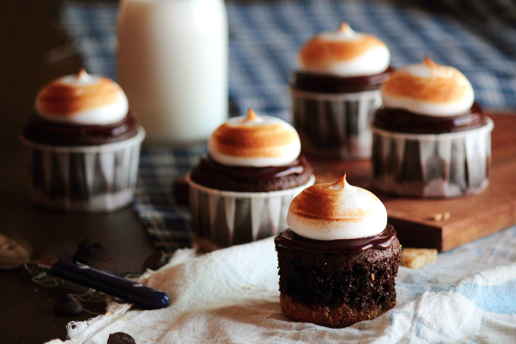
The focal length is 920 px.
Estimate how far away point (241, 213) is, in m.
0.527
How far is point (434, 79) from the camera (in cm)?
55.4
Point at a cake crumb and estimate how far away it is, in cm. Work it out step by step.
Location: (417, 256)
Opposite edges: (401, 259), (436, 254)
Span in pixels = sqrt((436 - 401)^2 + (259 - 254)^2) = 35 px
Physical span ≈ 2.0 cm
Depth = focal length * physical span / span in pixels = 920 * 2.0 / 35 = 52.6 cm
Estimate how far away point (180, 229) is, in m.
0.586
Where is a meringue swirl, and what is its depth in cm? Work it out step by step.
Location: (336, 212)
Opposite edges: (289, 211), (386, 212)
Span in pixels = sqrt((386 - 289)^2 + (212 - 211)^2) = 97 px
Physical span ≈ 4.6 cm
Depth = focal length * physical span / span in pixels = 920 * 4.6 / 97 = 43.6 cm
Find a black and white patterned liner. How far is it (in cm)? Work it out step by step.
Location: (239, 212)
Opposite edges: (192, 217), (313, 184)
Span in pixels = sqrt((313 - 192)^2 + (217 - 184)^2) = 125 px
Physical span ≈ 7.2 cm
Depth = focal length * physical span / span in pixels = 920 * 7.2 / 125 = 53.0 cm
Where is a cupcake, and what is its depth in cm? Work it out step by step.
Location: (336, 256)
Opposite edges: (335, 326), (344, 174)
Span in pixels = sqrt((344 - 335)^2 + (326 - 174)^2) = 152 px
Physical span ≈ 7.3 cm
Depth = focal length * physical span / span in pixels = 920 * 7.3 / 152 = 44.2 cm
